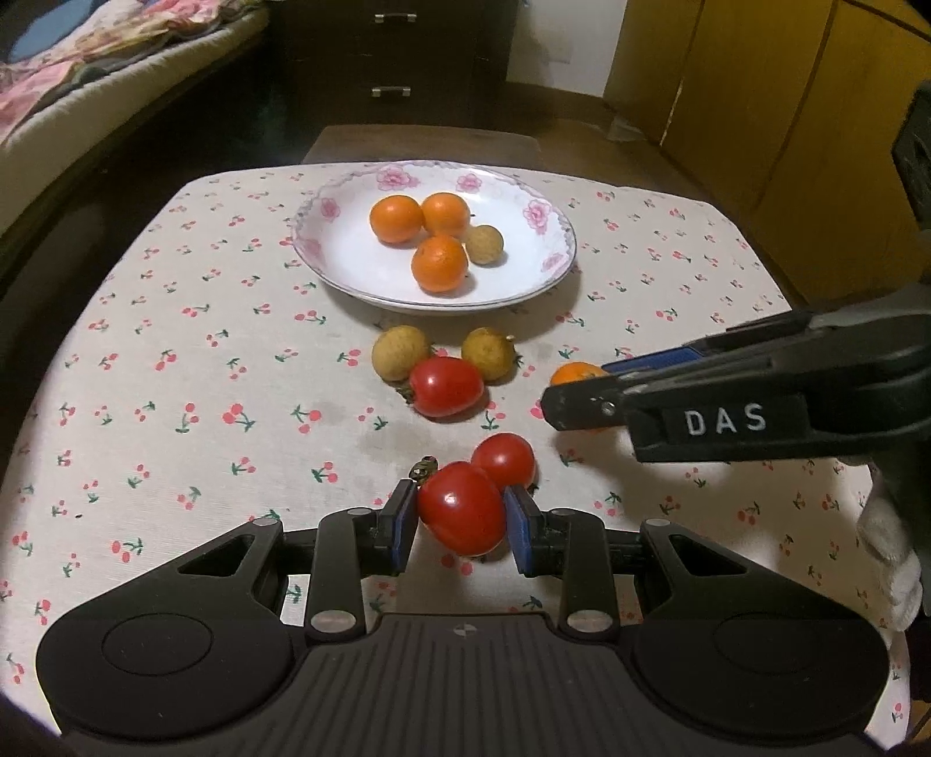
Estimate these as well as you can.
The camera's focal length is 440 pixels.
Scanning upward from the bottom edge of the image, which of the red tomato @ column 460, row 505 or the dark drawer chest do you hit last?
The dark drawer chest.

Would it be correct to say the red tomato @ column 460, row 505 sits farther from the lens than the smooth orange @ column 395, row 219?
No.

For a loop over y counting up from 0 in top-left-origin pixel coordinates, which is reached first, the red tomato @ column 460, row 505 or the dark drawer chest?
The dark drawer chest.

